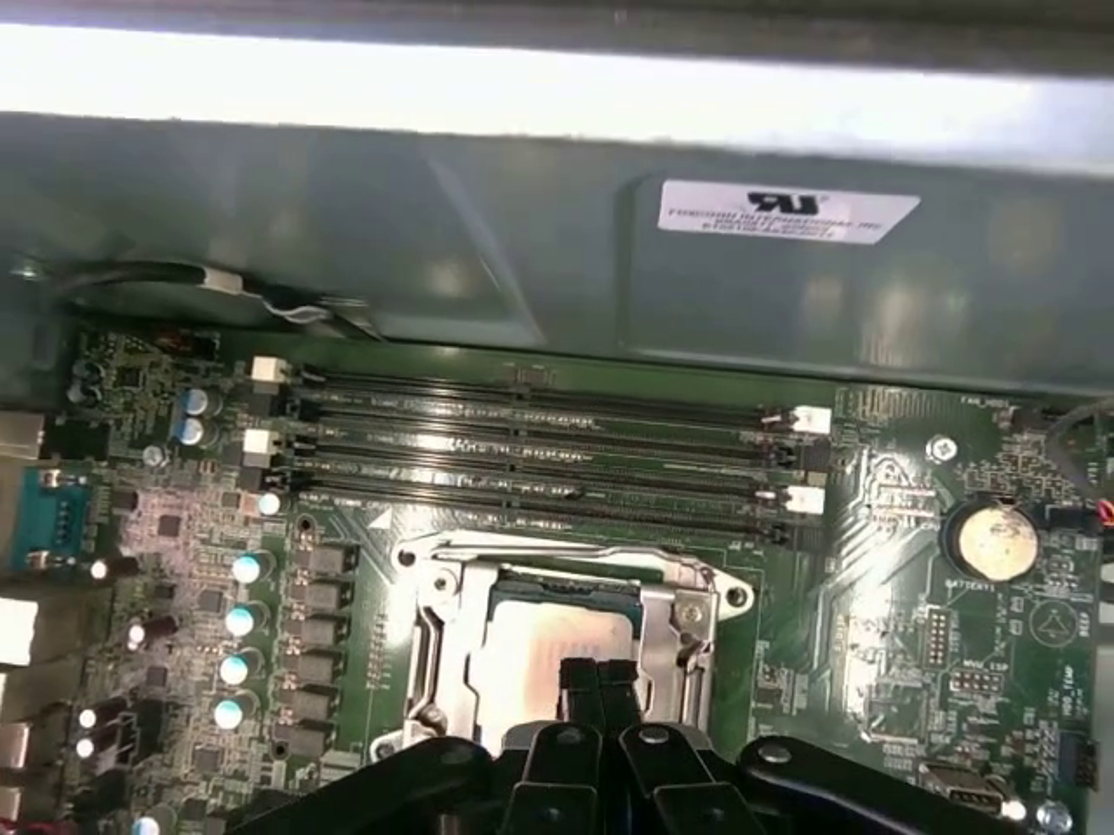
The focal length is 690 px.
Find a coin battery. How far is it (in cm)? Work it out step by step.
Location: (993, 541)
Opposite edges: (991, 503), (991, 581)
Apparent span = 581 - 503 = 78 px
True span ≈ 2.1 cm
Depth = focal length * true span / apparent span = 690 * 2.1 / 78 = 18.6 cm
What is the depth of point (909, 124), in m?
0.049
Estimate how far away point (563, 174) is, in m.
0.085
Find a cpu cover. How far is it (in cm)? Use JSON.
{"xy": [439, 649], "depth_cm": 19.4}
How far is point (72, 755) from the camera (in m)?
0.201
